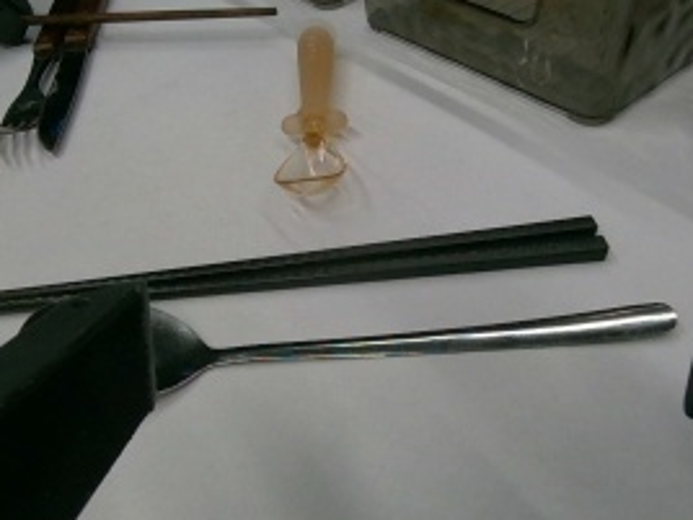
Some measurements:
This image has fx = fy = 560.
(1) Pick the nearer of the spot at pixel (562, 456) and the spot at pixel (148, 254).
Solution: the spot at pixel (562, 456)
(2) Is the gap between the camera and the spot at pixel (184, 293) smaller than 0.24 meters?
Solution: yes
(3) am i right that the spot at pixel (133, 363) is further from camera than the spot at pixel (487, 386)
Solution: no
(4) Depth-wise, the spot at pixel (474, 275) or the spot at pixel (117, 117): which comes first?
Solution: the spot at pixel (474, 275)
